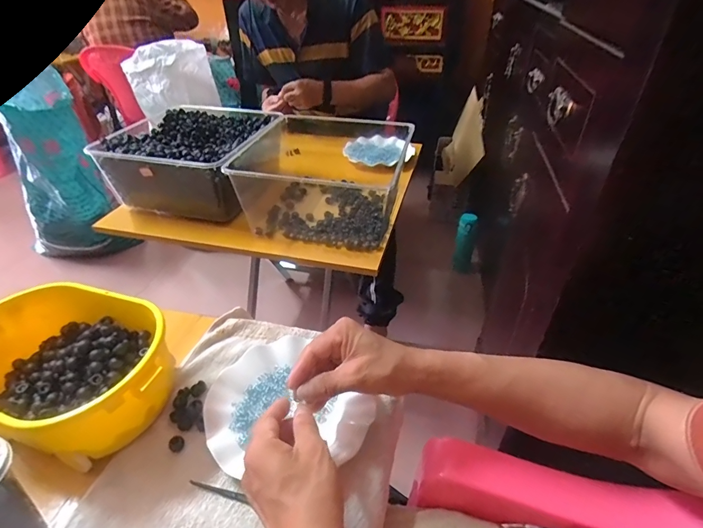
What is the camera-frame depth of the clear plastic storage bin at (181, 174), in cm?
86.9
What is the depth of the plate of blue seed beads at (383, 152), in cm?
101.8
